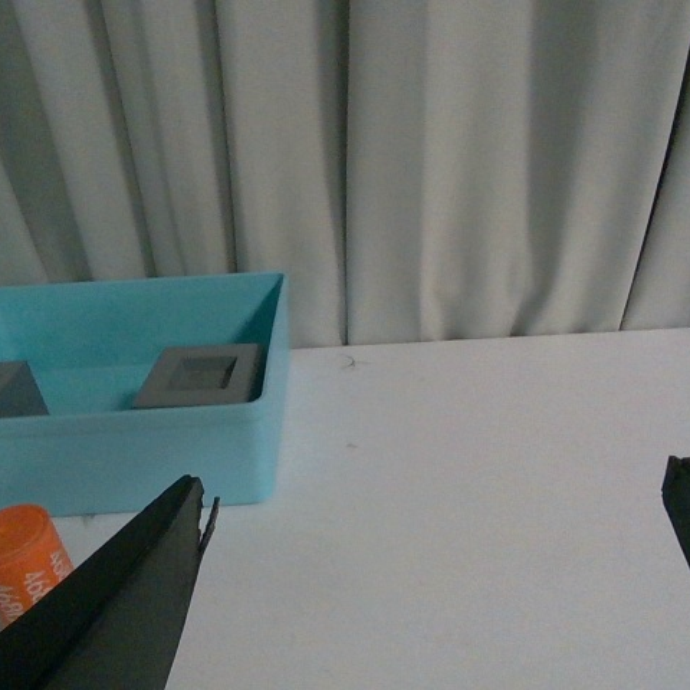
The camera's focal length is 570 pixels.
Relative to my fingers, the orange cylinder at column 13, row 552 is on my left.
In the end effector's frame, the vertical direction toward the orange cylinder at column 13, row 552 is down.
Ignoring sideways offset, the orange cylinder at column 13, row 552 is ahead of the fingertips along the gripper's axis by 0.14 metres.
